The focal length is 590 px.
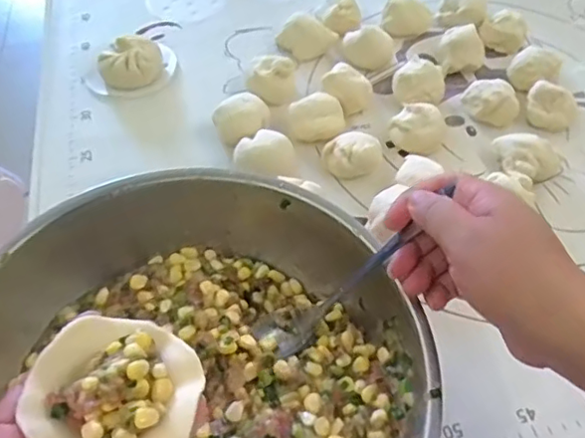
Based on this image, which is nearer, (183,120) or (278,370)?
(278,370)

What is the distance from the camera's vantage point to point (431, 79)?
52.7 cm

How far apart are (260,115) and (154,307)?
7.74 inches

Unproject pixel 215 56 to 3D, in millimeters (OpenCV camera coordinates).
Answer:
(-77, -162, 584)

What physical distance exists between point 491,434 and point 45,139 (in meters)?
0.424

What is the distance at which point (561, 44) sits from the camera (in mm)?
612

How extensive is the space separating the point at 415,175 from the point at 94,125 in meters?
0.284

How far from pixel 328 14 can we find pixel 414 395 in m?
0.401

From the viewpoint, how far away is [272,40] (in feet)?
1.972

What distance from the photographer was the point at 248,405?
336 millimetres

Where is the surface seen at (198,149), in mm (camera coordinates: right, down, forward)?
(-80, -59, 496)

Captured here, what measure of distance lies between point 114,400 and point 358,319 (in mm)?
174

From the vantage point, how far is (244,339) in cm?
35.7

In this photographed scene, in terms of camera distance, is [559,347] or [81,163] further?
[81,163]

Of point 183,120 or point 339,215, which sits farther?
point 183,120

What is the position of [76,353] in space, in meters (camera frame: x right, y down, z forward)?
(-0.102, 0.063, 0.275)

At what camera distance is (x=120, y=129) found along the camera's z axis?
1.696ft

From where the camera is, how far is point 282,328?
0.369 meters

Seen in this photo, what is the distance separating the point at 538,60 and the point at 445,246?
1.092ft

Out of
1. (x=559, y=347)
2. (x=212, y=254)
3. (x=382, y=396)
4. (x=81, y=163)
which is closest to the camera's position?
(x=559, y=347)

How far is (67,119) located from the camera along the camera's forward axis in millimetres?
525

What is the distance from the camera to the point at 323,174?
0.491 m

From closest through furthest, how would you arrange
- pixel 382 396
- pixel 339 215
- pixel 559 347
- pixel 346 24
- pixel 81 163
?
pixel 559 347, pixel 382 396, pixel 339 215, pixel 81 163, pixel 346 24
